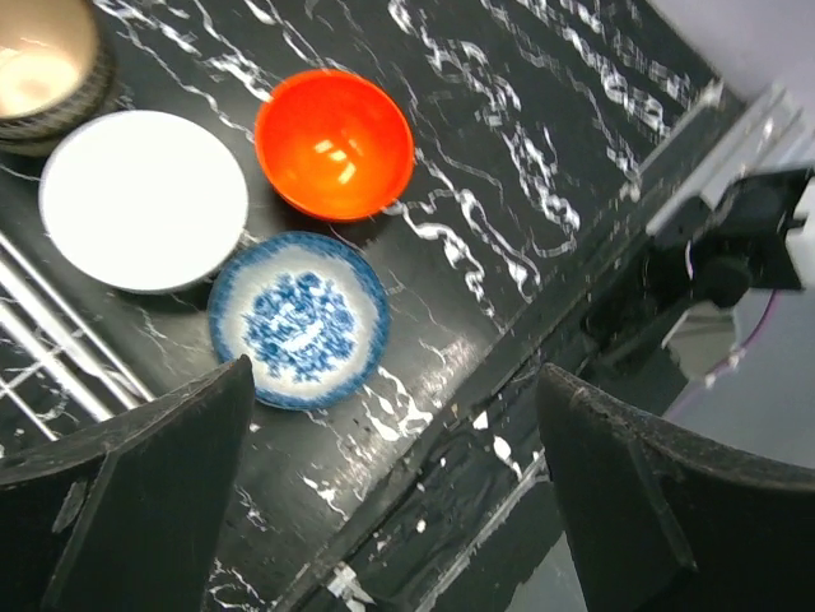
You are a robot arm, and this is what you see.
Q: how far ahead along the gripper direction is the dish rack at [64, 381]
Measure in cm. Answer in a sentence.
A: Counting only the direction the gripper points, the dish rack at [64, 381] is ahead of the jaw tips by 9.6 centimeters.
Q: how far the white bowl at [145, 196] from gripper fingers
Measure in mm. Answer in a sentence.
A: The Euclidean distance from the gripper fingertips to the white bowl at [145, 196] is 243 millimeters.
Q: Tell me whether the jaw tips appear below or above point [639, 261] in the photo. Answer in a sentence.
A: In the photo, the jaw tips are below point [639, 261].
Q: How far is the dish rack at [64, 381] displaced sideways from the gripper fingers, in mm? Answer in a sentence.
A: With respect to the gripper tips, the lateral displacement of the dish rack at [64, 381] is 227 millimeters left.
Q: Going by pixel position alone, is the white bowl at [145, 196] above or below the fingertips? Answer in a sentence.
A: The white bowl at [145, 196] appears above the fingertips in the image.
